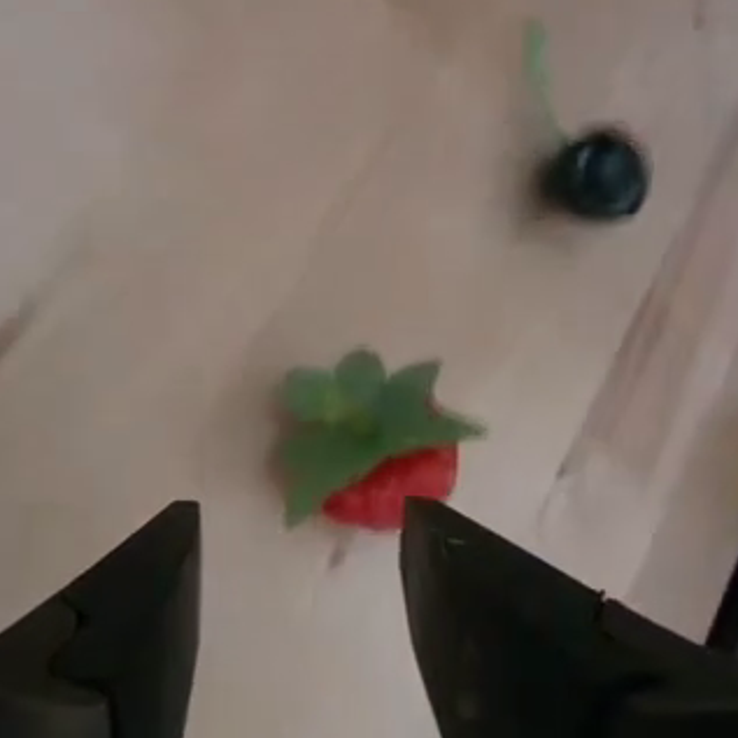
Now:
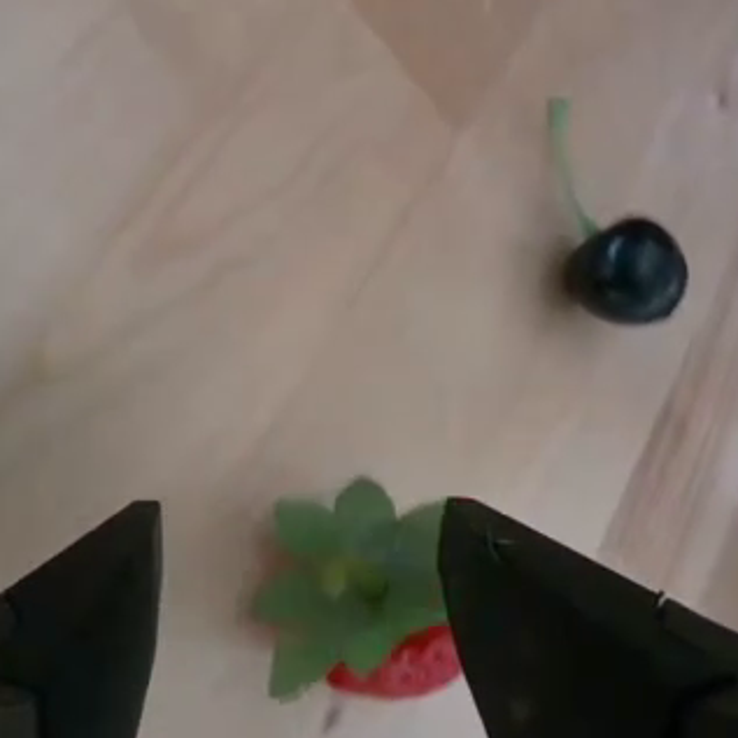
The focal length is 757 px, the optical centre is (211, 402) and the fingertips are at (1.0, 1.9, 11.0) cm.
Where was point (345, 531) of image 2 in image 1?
[344, 389]
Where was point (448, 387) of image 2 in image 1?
[435, 276]
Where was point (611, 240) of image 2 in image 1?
[581, 151]
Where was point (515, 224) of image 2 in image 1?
[496, 136]
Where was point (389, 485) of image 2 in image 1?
[384, 355]
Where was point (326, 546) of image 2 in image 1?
[328, 406]
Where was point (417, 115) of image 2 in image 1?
[404, 43]
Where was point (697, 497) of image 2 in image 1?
[675, 388]
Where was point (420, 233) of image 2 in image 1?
[408, 144]
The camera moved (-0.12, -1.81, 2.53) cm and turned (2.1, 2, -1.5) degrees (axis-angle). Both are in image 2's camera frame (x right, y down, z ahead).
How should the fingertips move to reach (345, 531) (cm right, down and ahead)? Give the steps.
In image 1: (344, 389)
Lens distortion: small
Corrected for the turn = (344, 389) rotated by (-2.1, -2, 1.5) degrees = (317, 420)
Shift in y = 420 - 531 = -111 px
Pixels from centre = 420 - 402 = 18 px
Depth = (focal length * move down - pixels from centre * move ahead) / shift = (757 * (-1.81) - 18 * 2.53) / (-111) = (-1370.17 - 45.54) / (-111) = -1415.71 / (-111) = 12.8 cm
Right of the camera = (x - centre x) * depth / focal length = (345 - 211) * 12.8 / 757 = 2.3 cm
Down from the camera = (y - centre y) * depth / focal length = (531 - 402) * 12.8 / 757 = 2.2 cm
From the fingertips = (right, down, depth) - fingertips = (2.3, 2.2, 12.8) - (1.0, 1.9, 11.0) = (1.3, 0.3, 1.8) cm
Between the fingers? no
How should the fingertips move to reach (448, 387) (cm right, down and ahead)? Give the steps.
In image 1: (435, 276)
Lens distortion: small
Corrected for the turn = (435, 276) rotated by (-2.1, -2, 1.5) degrees = (408, 311)
Shift in y = 311 - 387 = -76 px
Pixels from centre = 311 - 402 = -91 px
Depth = (focal length * move down - pixels from centre * move ahead) / shift = (757 * (-1.81) - (-91) * 2.53) / (-76) = (-1370.17 - (-230.23)) / (-76) = -1139.94 / (-76) = 15.0 cm
Right of the camera = (x - centre x) * depth / focal length = (448 - 211) * 15.0 / 757 = 4.7 cm
Down from the camera = (y - centre y) * depth / focal length = (387 - 402) * 15.0 / 757 = -0.3 cm
From the fingertips = (right, down, depth) - fingertips = (4.7, -0.3, 15.0) - (1.0, 1.9, 11.0) = (3.7, -2.2, 4.0) cm
Between the fingers? no
